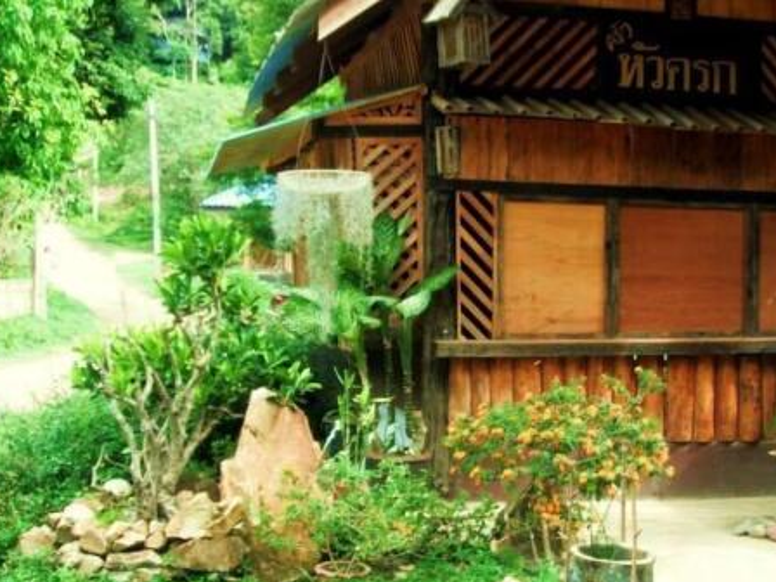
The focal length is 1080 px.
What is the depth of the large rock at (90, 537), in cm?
678.9
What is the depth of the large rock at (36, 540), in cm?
692.0
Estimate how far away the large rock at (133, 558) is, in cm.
672.7
